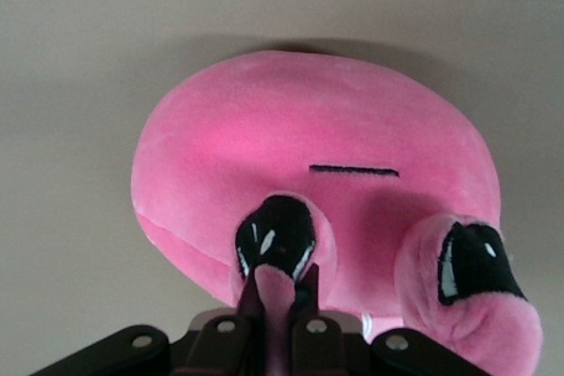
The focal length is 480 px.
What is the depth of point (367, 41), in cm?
28.7
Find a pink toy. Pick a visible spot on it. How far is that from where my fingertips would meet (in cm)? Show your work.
Where the fingertips would meet: pixel (283, 309), depth ≈ 16.4 cm
Pink toy: pixel (280, 162), depth ≈ 18.4 cm
Forward = object depth - fingertip depth = 18.4 - 16.4 = 2.0 cm
Right of the fingertips ≈ -0.2 cm
Down from the fingertips ≈ -4.9 cm
Total distance = sqrt(forward^2 + right^2 + down^2) = sqrt(2.0^2 + (-0.2)^2 + (-4.9)^2) = 5.3 cm
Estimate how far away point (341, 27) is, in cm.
28.3
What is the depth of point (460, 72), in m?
0.296
